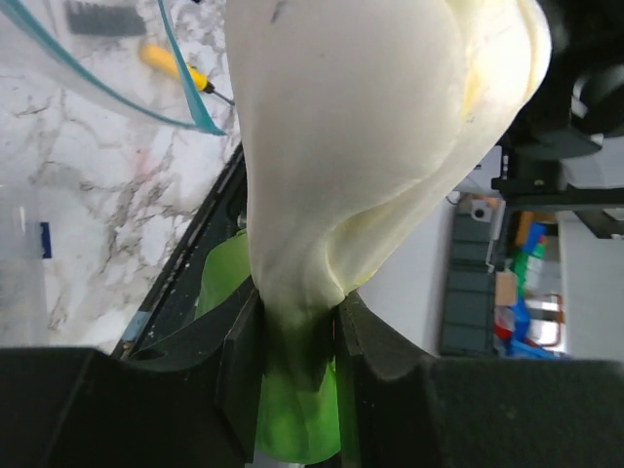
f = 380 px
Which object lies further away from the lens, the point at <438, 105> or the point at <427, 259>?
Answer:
Looks like the point at <427, 259>.
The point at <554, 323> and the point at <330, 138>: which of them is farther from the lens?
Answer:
That's the point at <554, 323>.
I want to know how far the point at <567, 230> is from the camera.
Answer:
The camera is 2.930 m from the point at <567, 230>.
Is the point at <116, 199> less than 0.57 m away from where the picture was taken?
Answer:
Yes.
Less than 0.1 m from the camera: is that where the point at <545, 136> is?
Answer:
No.
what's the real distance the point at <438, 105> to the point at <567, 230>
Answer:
Roughly 3.458 m in a straight line.
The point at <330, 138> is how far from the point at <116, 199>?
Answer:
approx 0.349 m
